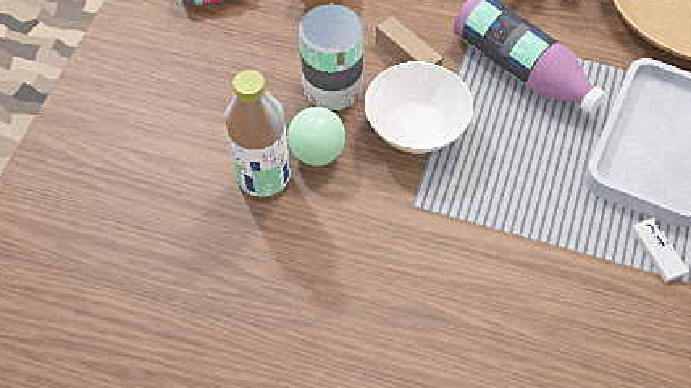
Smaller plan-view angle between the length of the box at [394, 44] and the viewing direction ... 41 deg
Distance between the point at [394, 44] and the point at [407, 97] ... 8 cm
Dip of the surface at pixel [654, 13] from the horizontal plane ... 0 deg
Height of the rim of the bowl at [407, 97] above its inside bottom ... 4 cm
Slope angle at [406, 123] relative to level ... 0 deg
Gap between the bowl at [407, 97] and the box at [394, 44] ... 2 cm
